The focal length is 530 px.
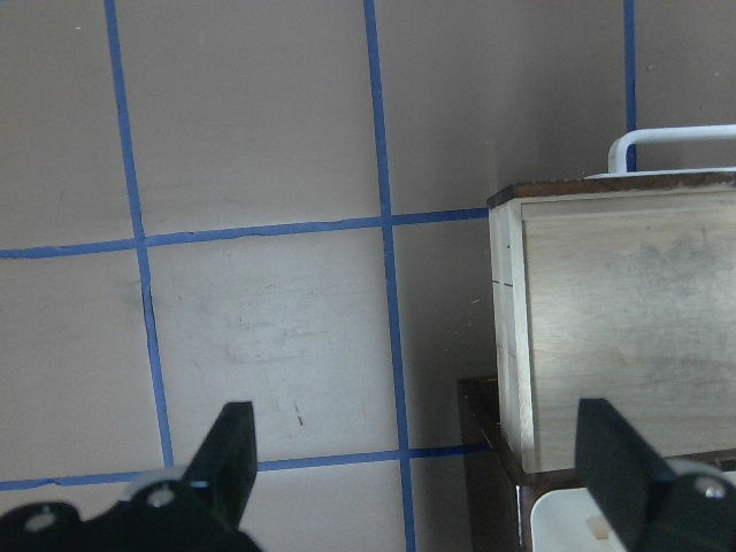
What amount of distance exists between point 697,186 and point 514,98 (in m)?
0.215

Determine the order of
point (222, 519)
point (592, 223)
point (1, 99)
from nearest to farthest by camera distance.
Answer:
point (222, 519)
point (592, 223)
point (1, 99)

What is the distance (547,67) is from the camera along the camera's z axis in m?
0.509

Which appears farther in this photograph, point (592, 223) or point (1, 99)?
point (1, 99)

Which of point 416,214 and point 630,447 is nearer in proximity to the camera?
point 630,447

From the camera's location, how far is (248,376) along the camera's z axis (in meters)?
0.526

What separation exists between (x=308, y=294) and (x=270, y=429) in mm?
139

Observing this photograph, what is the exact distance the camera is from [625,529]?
0.388 ft

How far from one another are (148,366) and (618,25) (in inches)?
22.10

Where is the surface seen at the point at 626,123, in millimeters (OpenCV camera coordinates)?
(247, -150, 516)

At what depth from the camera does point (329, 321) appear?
523 mm

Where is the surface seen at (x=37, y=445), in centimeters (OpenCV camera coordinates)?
(-33.1, 16.6, 52.8)

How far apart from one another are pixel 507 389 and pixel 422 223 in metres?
0.186

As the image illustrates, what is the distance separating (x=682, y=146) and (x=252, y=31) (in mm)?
430

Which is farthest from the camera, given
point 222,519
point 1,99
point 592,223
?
point 1,99

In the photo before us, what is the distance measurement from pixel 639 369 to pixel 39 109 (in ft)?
1.890

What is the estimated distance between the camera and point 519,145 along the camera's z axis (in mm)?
514

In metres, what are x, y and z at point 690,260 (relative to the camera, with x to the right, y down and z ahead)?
(0.233, -0.013, 0.388)

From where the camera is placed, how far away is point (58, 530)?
92mm

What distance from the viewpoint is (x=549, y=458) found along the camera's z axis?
39.0 centimetres

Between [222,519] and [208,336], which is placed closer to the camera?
[222,519]

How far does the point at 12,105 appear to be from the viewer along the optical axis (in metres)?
0.507

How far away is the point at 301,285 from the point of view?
521 mm
